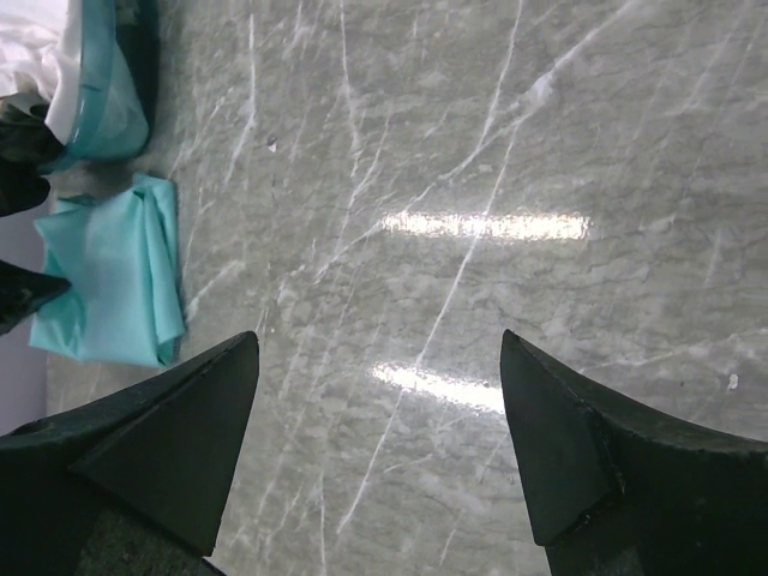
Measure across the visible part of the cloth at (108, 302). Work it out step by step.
Actual span: about 18.8 cm
Edges: (106, 360), (114, 197)
Span in pixels = sqrt((114 - 106)^2 + (360 - 197)^2) = 163 px
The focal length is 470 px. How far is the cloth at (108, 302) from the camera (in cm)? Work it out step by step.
Distance = focal length * actual span / span in pixels = 470 * 18.8 / 163 = 54.2 cm
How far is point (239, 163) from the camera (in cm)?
43.5
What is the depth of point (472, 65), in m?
0.299
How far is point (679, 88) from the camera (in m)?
0.234
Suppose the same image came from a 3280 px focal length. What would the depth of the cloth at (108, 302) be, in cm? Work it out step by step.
Distance = focal length * actual span / span in pixels = 3280 * 18.8 / 163 = 378.3 cm
